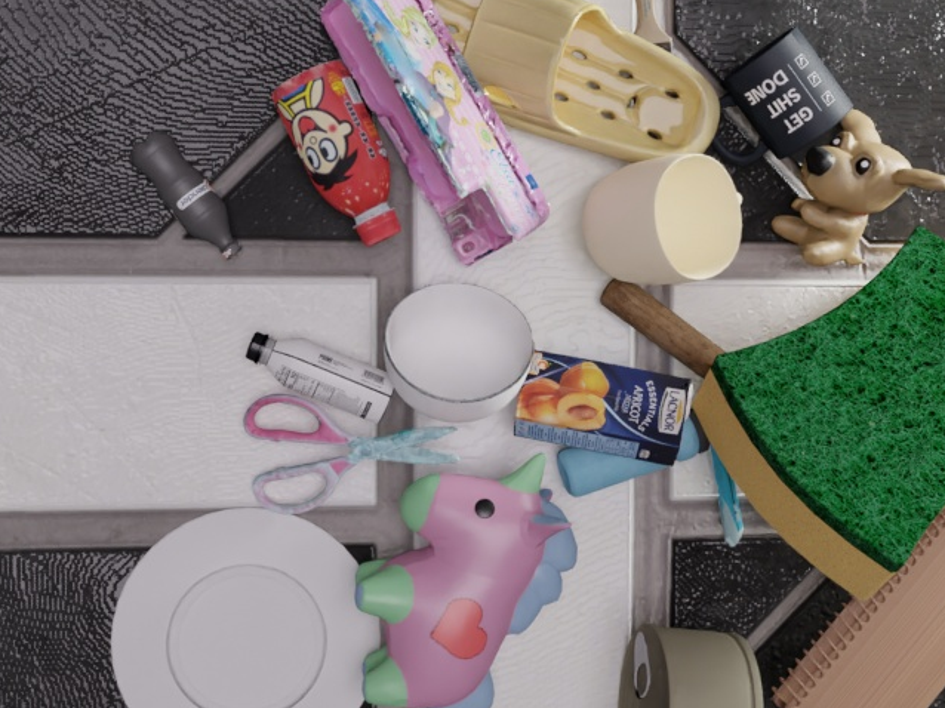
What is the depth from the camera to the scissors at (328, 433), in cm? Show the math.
Opposite edges: (243, 418), (456, 460)
Real span across the line of sight ≈ 16.6 cm
Span in the image = √((456 - 243)² + (460 - 418)²) = 217 px
Focal length ≈ 1360 px
Depth = focal length × real span / span in the image = 1360 × 16.6 / 217 = 104.0 cm
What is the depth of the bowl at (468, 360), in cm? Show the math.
Opposite edges: (384, 352), (534, 352)
Real span across the line of sight ≈ 11.5 cm
Span in the image = 534 - 384 = 150 px
Depth = focal length × real span / span in the image = 1360 × 11.5 / 150 = 104.3 cm
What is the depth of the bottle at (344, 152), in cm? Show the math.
Opposite edges: (303, 70), (385, 239)
Real span across the line of sight ≈ 14.3 cm
Span in the image = √((385 - 303)² + (239 - 70)²) = 188 px
Depth = focal length × real span / span in the image = 1360 × 14.3 / 188 = 103.4 cm
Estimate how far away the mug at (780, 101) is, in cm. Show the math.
Opposite edges: (756, 52), (822, 144)
Real span across the line of sight ≈ 9.0 cm
Span in the image = √((822 - 756)² + (144 - 52)²) = 113 px
Depth = focal length × real span / span in the image = 1360 × 9.0 / 113 = 108.3 cm
